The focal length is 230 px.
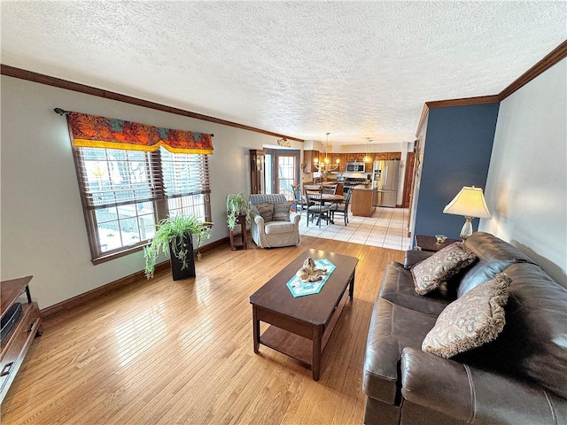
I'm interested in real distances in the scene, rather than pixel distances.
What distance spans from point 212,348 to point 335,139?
6.90 metres

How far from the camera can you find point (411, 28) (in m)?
1.36

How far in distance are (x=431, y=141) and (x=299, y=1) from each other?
287 cm

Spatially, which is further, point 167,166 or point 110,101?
point 167,166

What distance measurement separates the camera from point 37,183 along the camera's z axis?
2172mm

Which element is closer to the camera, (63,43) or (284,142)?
(63,43)

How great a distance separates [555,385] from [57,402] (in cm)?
274

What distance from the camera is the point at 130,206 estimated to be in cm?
303

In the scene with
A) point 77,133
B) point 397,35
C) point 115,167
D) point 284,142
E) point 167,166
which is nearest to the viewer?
point 397,35

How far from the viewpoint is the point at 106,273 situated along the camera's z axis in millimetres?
2777

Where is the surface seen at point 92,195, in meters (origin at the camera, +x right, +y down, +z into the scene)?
(-2.16, -0.20, 2.60)

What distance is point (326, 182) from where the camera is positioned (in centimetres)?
934

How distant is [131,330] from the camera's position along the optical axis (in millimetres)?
2184

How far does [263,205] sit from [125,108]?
102 inches

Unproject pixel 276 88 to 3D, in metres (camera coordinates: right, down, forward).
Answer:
(-0.07, -1.33, 2.45)

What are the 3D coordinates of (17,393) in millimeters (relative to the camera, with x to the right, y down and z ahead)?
(-1835, 1249, 1582)

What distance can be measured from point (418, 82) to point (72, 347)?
403 cm

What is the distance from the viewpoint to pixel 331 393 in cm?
158

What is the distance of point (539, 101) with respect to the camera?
190 centimetres

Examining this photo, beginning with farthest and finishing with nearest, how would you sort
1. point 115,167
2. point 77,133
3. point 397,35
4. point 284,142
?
1. point 284,142
2. point 115,167
3. point 77,133
4. point 397,35

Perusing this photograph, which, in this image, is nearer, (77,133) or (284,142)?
(77,133)

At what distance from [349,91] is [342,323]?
2476mm

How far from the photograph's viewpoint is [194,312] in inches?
96.9
